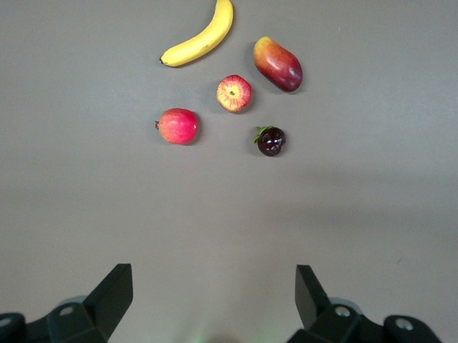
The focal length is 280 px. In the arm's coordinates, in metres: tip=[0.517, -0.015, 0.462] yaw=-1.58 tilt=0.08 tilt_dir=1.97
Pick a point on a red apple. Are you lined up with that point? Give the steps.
Red apple: pixel (234, 89)
Spot straight below the gripper: (242, 177)
Error right in the image ≈ -0.010 m
Error up in the image ≈ 0.181 m
Image right, in the arm's axes = (cos(yaw), sin(yaw)) = (cos(-1.58), sin(-1.58)) = (-0.009, -1.000)
Image up, in the arm's axes = (-sin(yaw), cos(yaw)) = (1.000, -0.009)
Move = error right · image right + error up · image up = -0.010 · (-0.009, -1.000) + 0.181 · (1.000, -0.009) = (0.181, 0.008) m
Target = tip + move = (0.517, -0.015) + (0.181, 0.008) = (0.698, -0.007) m
Length of the move = √(0.181² + 0.008²) = 0.181 m
Lined up (within 0.02 m)? 0.181 ≥ 0.02, so no
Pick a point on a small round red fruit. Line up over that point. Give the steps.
Small round red fruit: pixel (177, 125)
Spot straight below the gripper: (242, 177)
Error right in the image ≈ -0.125 m
Error up in the image ≈ 0.115 m
Image right, in the arm's axes = (cos(yaw), sin(yaw)) = (cos(-1.58), sin(-1.58)) = (-0.009, -1.000)
Image up, in the arm's axes = (-sin(yaw), cos(yaw)) = (1.000, -0.009)
Move = error right · image right + error up · image up = -0.125 · (-0.009, -1.000) + 0.115 · (1.000, -0.009) = (0.116, 0.124) m
Target = tip + move = (0.517, -0.015) + (0.116, 0.124) = (0.633, 0.109) m
Length of the move = √(0.116² + 0.124²) = 0.170 m
Lined up before moving (within 0.02 m)? 0.170 ≥ 0.02, so no
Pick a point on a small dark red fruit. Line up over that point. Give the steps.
Small dark red fruit: pixel (270, 138)
Spot straight below the gripper: (242, 177)
Error right in the image ≈ 0.061 m
Error up in the image ≈ 0.084 m
Image right, in the arm's axes = (cos(yaw), sin(yaw)) = (cos(-1.58), sin(-1.58)) = (-0.009, -1.000)
Image up, in the arm's axes = (-sin(yaw), cos(yaw)) = (1.000, -0.009)
Move = error right · image right + error up · image up = 0.061 · (-0.009, -1.000) + 0.084 · (1.000, -0.009) = (0.083, -0.062) m
Target = tip + move = (0.517, -0.015) + (0.083, -0.062) = (0.600, -0.077) m
Length of the move = √(0.083² + (-0.062)²) = 0.104 m
Lined up before moving (within 0.02 m)? 0.104 ≥ 0.02, so no
